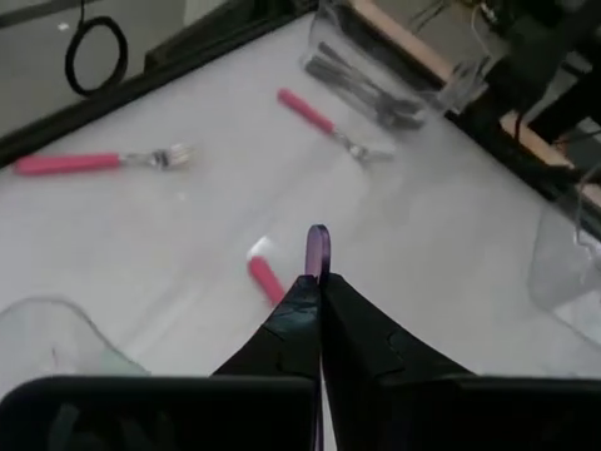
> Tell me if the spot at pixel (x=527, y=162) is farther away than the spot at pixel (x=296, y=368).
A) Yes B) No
A
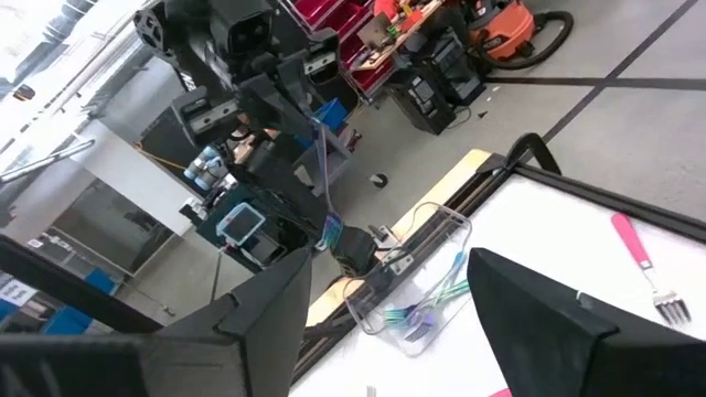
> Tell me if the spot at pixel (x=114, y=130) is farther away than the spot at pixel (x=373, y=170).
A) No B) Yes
B
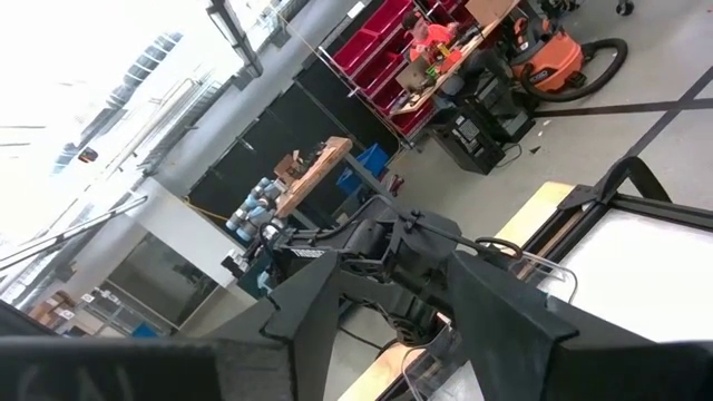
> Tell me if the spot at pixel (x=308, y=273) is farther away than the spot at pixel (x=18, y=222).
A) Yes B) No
B
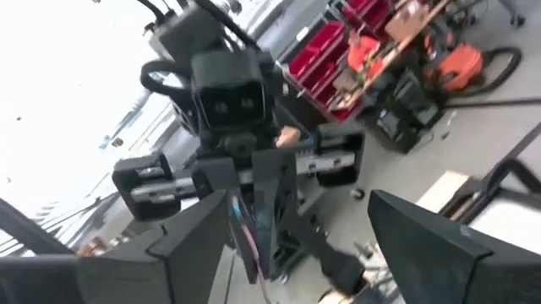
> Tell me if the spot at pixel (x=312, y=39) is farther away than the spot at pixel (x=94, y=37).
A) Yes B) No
A
